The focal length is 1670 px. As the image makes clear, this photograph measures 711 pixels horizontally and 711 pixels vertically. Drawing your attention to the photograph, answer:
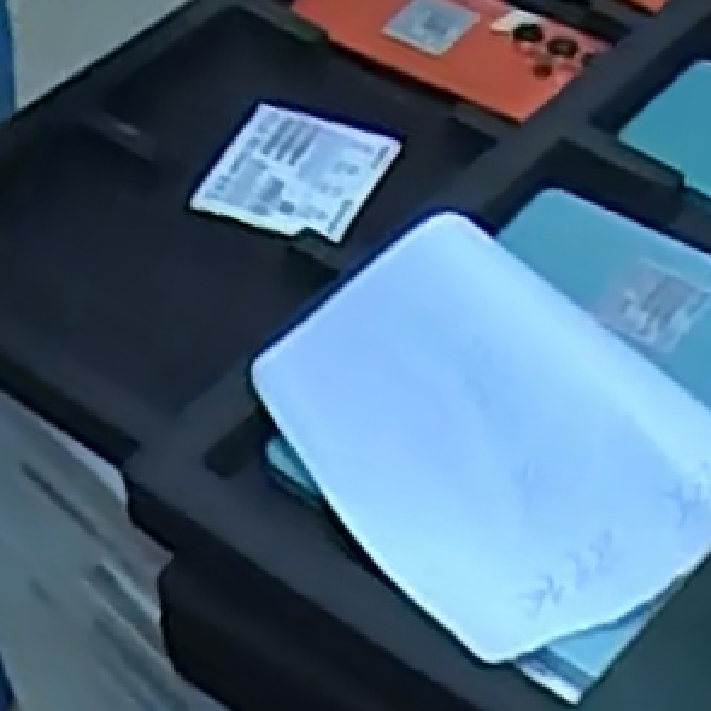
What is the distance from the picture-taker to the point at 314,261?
837 mm

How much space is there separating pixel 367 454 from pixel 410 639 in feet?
0.292

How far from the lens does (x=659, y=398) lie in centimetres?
60.0

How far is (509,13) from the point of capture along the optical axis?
119.5cm

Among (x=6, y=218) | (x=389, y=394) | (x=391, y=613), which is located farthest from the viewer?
(x=6, y=218)

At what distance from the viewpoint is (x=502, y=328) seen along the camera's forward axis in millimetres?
623

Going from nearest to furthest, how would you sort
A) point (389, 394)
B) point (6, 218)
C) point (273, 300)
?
point (389, 394)
point (273, 300)
point (6, 218)

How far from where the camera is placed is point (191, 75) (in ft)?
3.466

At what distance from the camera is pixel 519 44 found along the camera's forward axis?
3.778ft

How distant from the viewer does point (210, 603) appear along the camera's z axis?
595 mm

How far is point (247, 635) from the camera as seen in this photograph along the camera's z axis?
1.928 ft

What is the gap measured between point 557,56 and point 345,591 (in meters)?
0.649

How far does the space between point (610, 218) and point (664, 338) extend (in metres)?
0.091

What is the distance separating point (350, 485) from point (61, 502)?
0.283 metres

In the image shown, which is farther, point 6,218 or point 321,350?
point 6,218

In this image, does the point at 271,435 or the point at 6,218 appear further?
the point at 6,218

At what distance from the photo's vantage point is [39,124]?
967 mm

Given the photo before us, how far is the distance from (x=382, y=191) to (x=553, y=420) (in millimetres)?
391

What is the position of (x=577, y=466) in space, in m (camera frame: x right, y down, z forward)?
(0.078, 0.039, 0.585)

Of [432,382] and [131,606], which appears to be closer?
[432,382]

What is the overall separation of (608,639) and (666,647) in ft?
0.131

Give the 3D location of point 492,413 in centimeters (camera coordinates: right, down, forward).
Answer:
(5.0, 2.1, 60.7)

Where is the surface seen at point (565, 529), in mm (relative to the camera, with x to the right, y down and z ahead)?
(73, 60, 575)
